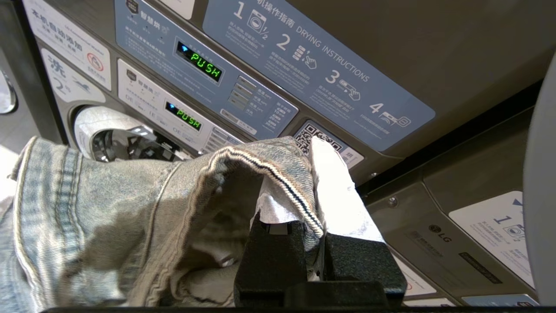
**Question:** Which one is farther, camera-wise: the spot at (250,14) or the spot at (126,48)?
A. the spot at (250,14) B. the spot at (126,48)
**Answer:** B.

**Question:** Which one is farther, camera-wise: the spot at (73,95) or the spot at (314,52)?
A. the spot at (314,52) B. the spot at (73,95)
**Answer:** B.

**Question:** Which one is farther, camera-wise: the spot at (273,115) or the spot at (94,74)?
A. the spot at (94,74) B. the spot at (273,115)
**Answer:** A.

**Question:** Determine whether the spot at (377,103) is located at a distance greater than 20 cm from the camera.
A. Yes B. No
**Answer:** A.

**Question:** What's the distance between the spot at (314,52) and the spot at (377,103)?
A. 5.5 cm B. 9.4 cm
**Answer:** B.

